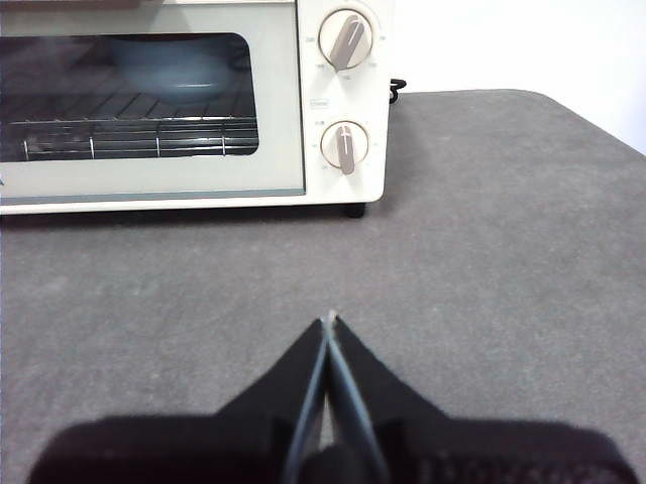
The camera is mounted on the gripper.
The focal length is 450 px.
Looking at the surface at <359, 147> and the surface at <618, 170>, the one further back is the surface at <618, 170>.
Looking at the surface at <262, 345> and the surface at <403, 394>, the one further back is the surface at <262, 345>.
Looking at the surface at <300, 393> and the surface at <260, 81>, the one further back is the surface at <260, 81>.
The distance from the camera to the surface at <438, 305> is 12 inches.
